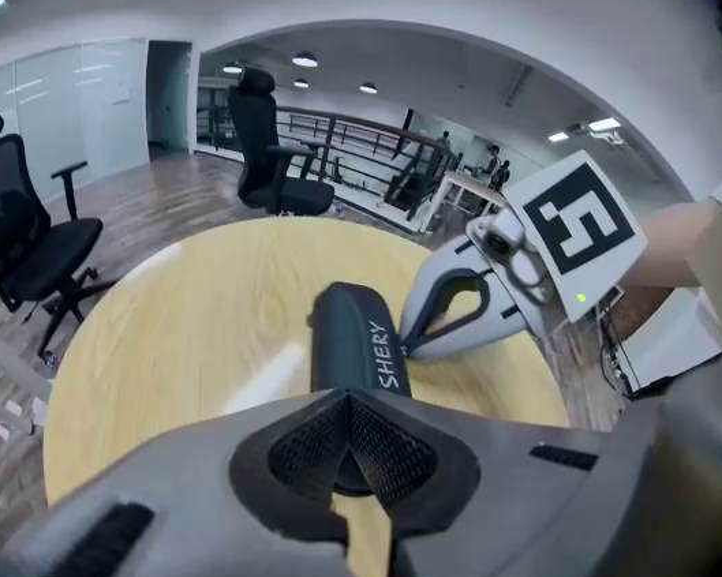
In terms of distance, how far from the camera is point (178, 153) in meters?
2.677

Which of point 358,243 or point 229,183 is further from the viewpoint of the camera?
point 229,183

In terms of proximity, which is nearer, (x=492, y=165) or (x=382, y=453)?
(x=382, y=453)

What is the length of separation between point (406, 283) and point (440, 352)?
14.3 cm

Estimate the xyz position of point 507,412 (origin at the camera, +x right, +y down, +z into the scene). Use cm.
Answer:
(15.2, 12.7, 17.2)

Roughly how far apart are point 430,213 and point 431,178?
0.405 metres

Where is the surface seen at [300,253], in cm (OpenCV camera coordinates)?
(-8.2, -4.9, 27.2)

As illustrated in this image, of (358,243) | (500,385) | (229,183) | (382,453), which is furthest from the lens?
(229,183)

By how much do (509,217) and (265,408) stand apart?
0.188 meters

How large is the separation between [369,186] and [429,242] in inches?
43.35

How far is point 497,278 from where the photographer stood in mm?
145

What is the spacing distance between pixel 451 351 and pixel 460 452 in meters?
0.111

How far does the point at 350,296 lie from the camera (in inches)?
6.14

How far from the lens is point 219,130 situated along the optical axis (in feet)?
9.791

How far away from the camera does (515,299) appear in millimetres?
135

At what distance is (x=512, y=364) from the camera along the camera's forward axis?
0.225m

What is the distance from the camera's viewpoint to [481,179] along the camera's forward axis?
12.490ft

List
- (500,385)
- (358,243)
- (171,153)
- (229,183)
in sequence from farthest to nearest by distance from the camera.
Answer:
(171,153) > (229,183) > (358,243) > (500,385)

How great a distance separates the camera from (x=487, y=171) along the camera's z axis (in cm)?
363.0

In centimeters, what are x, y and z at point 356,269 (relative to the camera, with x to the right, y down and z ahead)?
(-0.6, -2.6, 28.2)

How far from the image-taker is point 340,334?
0.144m

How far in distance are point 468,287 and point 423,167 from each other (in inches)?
93.22

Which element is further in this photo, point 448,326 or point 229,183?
point 229,183
